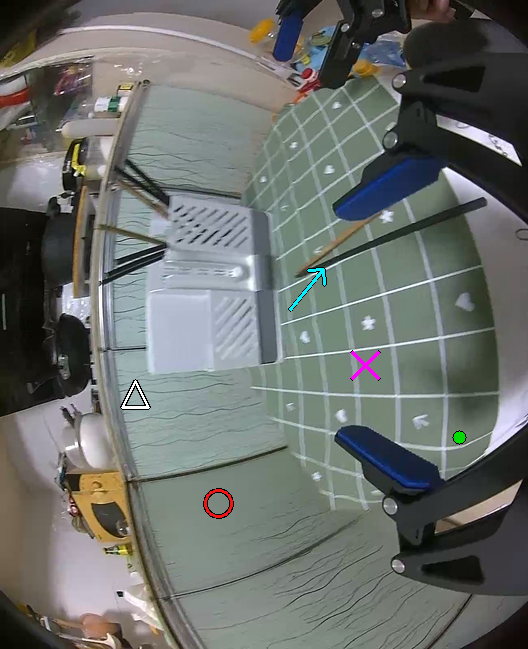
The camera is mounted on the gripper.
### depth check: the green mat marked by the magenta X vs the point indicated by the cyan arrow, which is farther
the point indicated by the cyan arrow

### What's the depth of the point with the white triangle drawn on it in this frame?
roughly 61.6 centimeters

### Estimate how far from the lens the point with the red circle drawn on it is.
roughly 59.6 centimeters

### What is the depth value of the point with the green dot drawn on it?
roughly 14.7 centimeters

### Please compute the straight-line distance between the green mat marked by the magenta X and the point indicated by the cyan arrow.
roughly 12.1 centimeters

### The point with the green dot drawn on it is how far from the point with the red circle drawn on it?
roughly 70.2 centimeters

